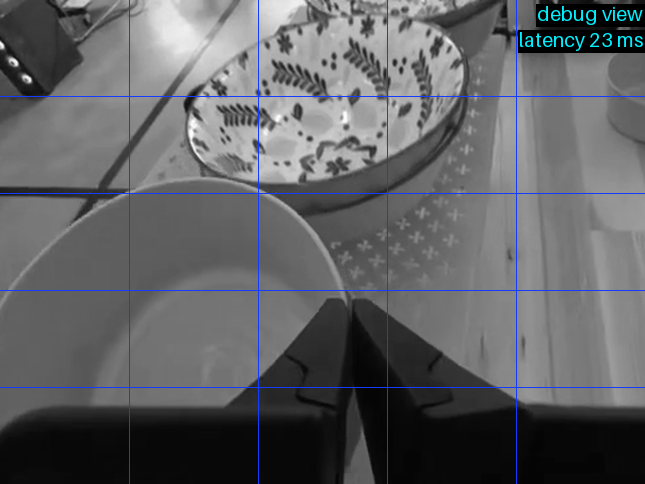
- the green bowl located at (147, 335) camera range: 154 mm
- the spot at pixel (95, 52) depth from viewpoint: 3111 mm
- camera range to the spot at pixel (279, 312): 144 mm
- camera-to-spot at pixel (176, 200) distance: 142 mm
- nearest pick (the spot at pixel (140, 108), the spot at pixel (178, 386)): The spot at pixel (178, 386)
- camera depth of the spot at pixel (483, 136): 242 mm
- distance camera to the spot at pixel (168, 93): 2425 mm
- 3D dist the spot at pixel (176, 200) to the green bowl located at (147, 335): 51 mm
